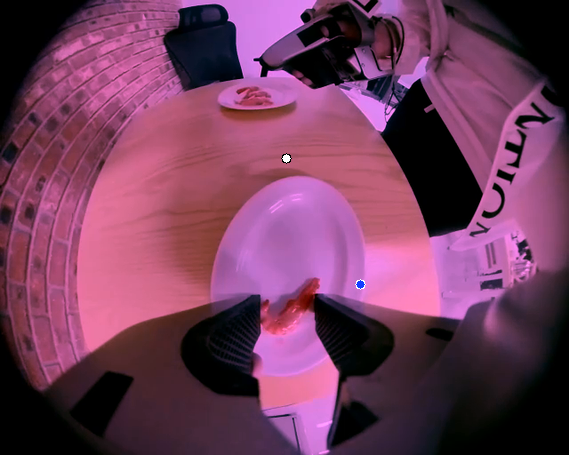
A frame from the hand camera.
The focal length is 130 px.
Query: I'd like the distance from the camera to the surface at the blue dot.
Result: approximately 109 mm
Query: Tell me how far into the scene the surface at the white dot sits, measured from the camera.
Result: approximately 151 mm
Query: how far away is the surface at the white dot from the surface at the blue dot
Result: approximately 159 mm
